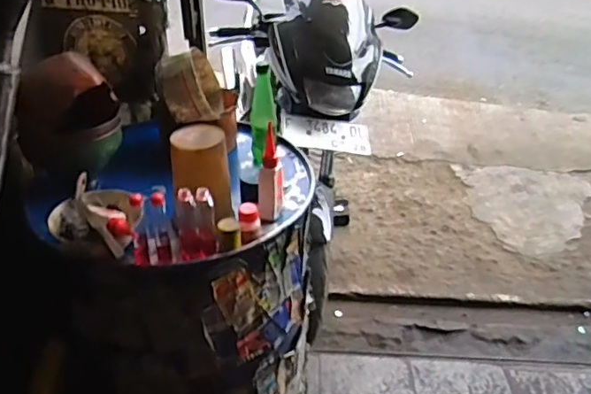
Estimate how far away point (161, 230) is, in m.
0.907
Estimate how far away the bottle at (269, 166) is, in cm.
102.9
